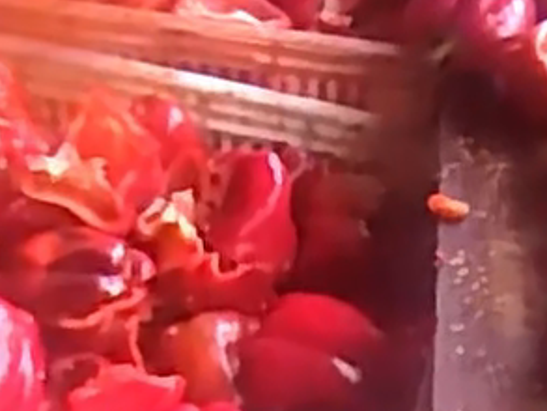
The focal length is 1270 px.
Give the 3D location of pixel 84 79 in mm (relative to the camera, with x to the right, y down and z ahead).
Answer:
(-141, -95, 976)

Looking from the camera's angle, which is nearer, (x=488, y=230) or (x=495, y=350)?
(x=495, y=350)

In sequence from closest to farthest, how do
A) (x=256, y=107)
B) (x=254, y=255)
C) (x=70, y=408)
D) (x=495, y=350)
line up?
(x=495, y=350)
(x=70, y=408)
(x=254, y=255)
(x=256, y=107)

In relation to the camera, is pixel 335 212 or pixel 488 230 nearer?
pixel 488 230

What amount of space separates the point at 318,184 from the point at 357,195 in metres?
0.03

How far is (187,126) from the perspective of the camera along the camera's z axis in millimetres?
970

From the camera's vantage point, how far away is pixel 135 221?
2.896 ft

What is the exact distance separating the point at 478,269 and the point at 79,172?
28.5 centimetres

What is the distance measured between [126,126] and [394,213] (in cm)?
19.1

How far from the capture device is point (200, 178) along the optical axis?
89.8cm

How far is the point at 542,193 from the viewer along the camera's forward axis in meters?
0.80

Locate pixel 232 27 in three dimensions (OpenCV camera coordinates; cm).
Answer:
(-3.3, -14.7, 105.9)

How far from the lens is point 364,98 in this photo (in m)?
1.02

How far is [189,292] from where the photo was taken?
834 mm

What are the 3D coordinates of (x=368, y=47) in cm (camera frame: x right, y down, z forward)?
(7.5, -12.5, 100.5)

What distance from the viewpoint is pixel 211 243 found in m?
0.86

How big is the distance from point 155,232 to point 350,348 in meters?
0.18

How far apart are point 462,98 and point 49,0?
350mm

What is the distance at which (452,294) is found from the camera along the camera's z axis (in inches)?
29.32

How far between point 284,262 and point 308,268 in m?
0.02

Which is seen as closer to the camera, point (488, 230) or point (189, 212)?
point (488, 230)

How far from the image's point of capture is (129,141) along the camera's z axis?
869 mm

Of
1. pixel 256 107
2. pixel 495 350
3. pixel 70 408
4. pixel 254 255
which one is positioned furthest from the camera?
pixel 256 107
